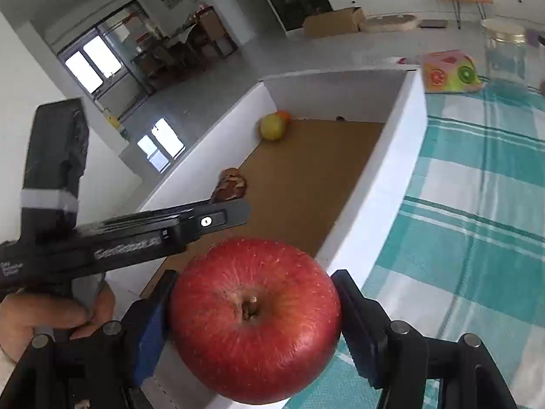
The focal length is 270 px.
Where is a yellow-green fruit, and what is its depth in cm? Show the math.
Position in the image: (273, 126)
Opposite edges: (272, 113), (272, 140)
Apparent size = 140 - 113 = 27 px
Physical size ≈ 5.0 cm
Distance from the camera = focal length · physical size / apparent size = 270 · 5.0 / 27 = 50.0 cm
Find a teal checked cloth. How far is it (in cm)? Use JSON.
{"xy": [468, 250], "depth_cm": 21.0}
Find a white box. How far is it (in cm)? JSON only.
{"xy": [386, 95], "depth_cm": 33.8}
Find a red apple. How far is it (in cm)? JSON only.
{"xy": [254, 311], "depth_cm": 8.8}
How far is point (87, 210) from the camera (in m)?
1.818
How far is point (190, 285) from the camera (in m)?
0.092
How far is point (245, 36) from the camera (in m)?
3.729
